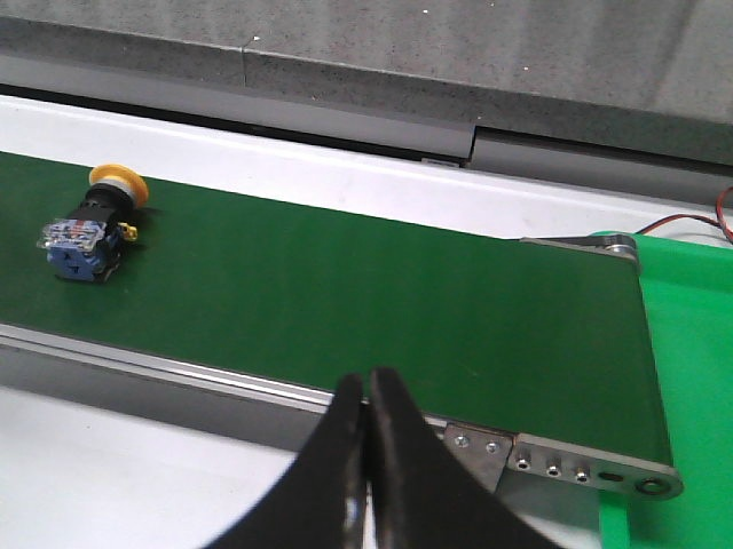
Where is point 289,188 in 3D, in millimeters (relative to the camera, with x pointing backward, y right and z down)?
(-534, -70, -69)

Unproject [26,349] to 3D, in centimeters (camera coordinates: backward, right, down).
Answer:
(-32.1, -19.0, 5.0)

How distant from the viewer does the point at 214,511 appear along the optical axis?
31.4cm

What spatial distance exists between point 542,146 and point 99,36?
0.440m

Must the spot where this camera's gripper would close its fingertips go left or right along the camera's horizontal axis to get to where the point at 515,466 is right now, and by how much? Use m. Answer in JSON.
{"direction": "right", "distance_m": 0.074}

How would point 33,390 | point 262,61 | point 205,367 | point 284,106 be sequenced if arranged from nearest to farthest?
point 205,367 → point 33,390 → point 262,61 → point 284,106

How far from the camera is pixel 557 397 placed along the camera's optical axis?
11.76 inches

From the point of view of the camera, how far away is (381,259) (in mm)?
370

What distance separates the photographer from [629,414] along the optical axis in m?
0.292

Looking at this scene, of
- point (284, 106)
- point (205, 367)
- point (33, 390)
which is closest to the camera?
point (205, 367)

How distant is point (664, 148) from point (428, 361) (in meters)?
0.334

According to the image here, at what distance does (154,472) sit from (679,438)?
0.322 m

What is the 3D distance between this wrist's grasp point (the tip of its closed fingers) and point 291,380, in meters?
0.190

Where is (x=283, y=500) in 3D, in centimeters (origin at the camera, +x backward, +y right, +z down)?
(-7.0, -1.0, 3.0)

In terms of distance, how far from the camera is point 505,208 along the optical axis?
20.75 inches

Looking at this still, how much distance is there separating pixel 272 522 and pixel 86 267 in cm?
30.9

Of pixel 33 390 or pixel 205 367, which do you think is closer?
pixel 205 367

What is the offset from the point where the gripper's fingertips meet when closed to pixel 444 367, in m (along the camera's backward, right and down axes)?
(-0.193, 0.042, 0.027)

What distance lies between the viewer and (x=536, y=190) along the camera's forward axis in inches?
21.65

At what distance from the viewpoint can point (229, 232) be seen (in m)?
0.381

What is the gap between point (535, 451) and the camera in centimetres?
27.8

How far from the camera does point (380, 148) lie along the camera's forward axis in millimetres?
589

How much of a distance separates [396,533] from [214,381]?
0.260 m

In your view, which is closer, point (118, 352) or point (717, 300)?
point (118, 352)

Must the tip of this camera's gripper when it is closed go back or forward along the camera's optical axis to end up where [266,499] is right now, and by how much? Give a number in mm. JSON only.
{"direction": "back", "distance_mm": 46}

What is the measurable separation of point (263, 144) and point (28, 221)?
0.258 m
